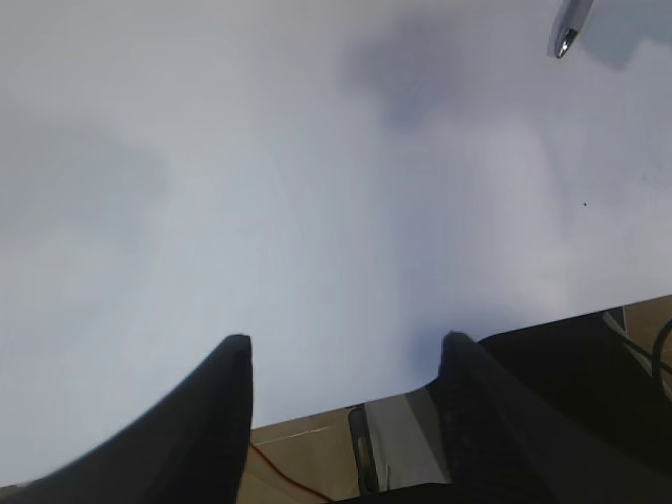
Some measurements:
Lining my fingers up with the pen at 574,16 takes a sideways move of 13.6 centimetres to the right.
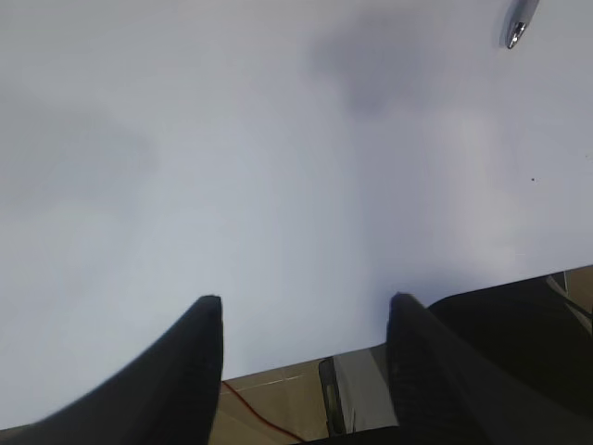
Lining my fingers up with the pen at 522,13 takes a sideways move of 14.5 centimetres to the right.
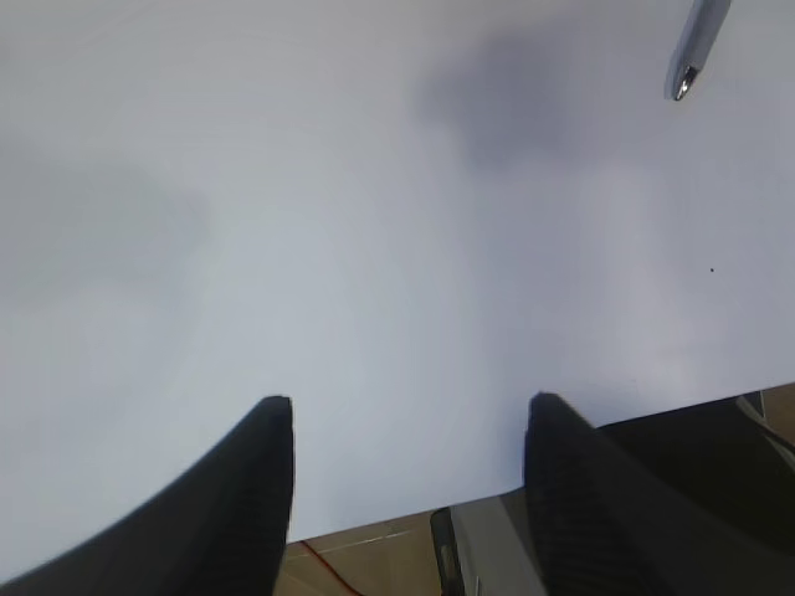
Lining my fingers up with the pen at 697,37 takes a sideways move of 14.7 centimetres to the right.
